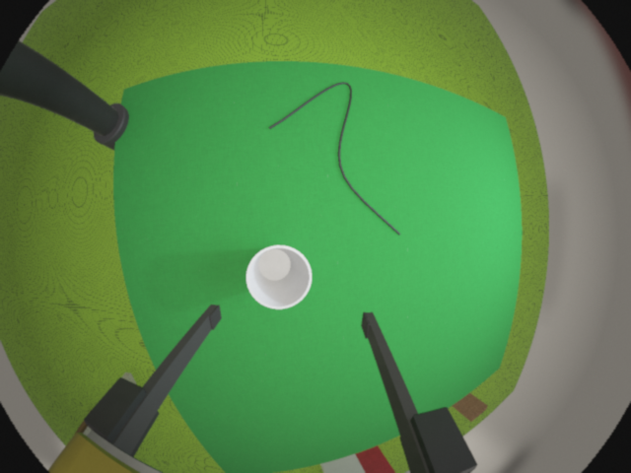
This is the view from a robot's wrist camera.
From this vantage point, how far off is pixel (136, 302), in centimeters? 31.8 centimeters
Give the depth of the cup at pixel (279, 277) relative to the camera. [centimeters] 38.2 centimeters
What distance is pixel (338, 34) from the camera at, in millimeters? 1276 millimeters
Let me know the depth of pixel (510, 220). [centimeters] 56.9 centimeters
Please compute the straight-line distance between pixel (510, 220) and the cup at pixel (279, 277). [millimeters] 787 millimeters
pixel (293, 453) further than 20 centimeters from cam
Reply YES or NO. YES
